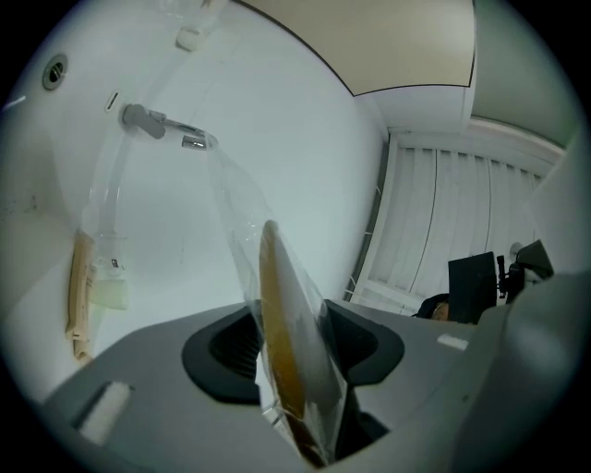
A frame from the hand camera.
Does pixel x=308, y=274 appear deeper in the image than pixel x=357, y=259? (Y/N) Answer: N.
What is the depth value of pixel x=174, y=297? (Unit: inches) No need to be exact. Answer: The depth is 14 in.
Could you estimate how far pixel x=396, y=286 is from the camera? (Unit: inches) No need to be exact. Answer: I'd say 51 in.
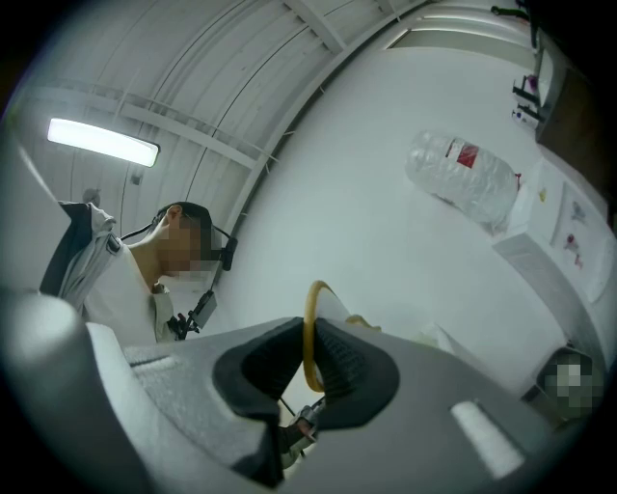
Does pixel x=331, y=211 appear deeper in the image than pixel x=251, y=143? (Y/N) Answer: N.
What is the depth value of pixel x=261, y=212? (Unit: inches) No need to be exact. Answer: The depth is 55 in.
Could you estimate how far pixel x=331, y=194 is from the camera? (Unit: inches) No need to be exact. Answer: I'd say 35 in.
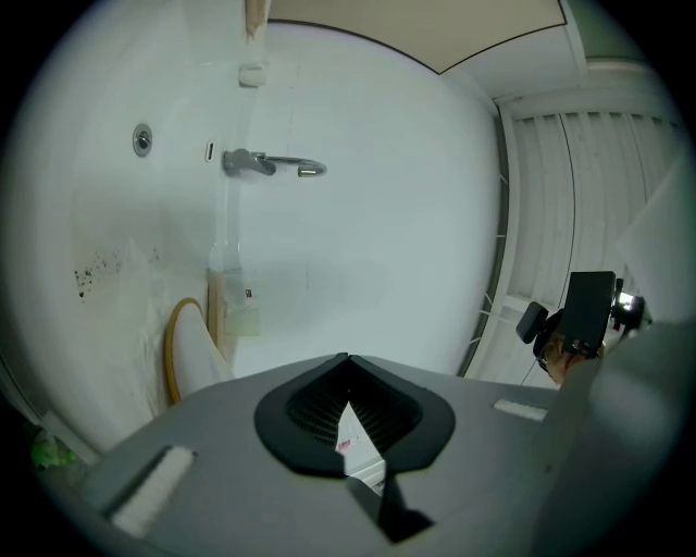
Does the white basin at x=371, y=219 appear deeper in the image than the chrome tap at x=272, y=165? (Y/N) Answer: Y.
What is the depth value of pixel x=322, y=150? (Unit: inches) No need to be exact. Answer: The depth is 18 in.
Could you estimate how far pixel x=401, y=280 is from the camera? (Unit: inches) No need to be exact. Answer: I'd say 29 in.
